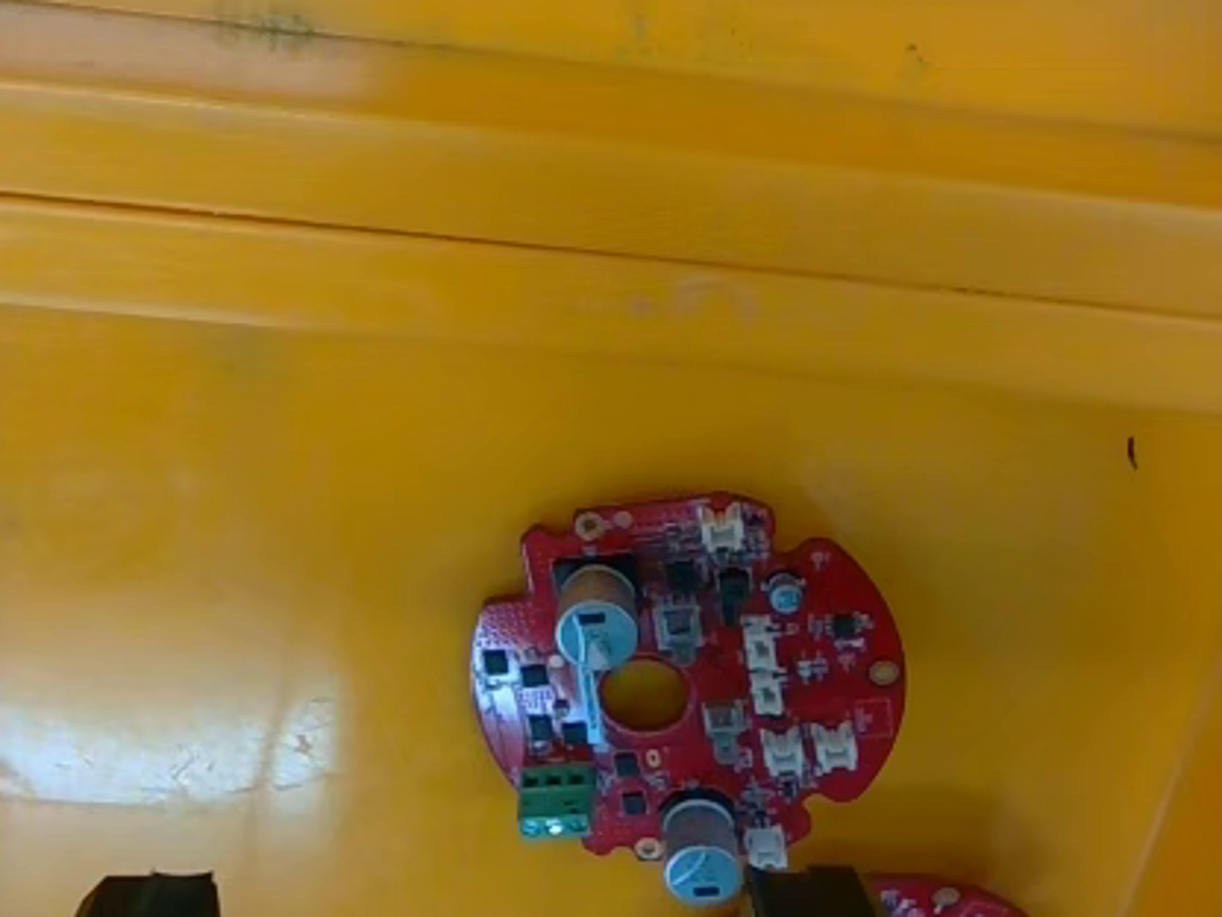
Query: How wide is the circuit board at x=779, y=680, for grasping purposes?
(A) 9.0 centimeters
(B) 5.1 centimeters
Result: A
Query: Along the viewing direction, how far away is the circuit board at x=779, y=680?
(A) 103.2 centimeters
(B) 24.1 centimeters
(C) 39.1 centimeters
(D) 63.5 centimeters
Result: B
